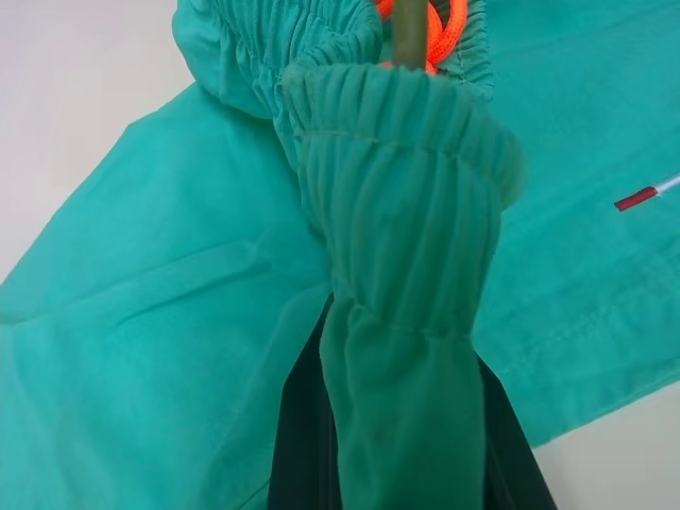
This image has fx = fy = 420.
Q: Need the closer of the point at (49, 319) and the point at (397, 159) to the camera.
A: the point at (397, 159)
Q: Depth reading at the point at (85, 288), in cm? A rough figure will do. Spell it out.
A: sixteen centimetres
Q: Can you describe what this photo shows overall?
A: A teal-green garment with gathered, elasticated edging lies spread on a pale surface, and part of it is bunched up in front of the camera. Dark gripper parts show at the bottom, and there is bright orange cord near the top.
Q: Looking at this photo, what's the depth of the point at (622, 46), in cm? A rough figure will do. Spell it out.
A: fifteen centimetres
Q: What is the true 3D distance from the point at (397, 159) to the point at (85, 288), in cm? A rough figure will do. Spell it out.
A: fourteen centimetres
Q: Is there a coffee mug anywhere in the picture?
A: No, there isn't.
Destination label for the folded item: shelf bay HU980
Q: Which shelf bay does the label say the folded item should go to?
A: The folded item should go to shelf bay HU980.
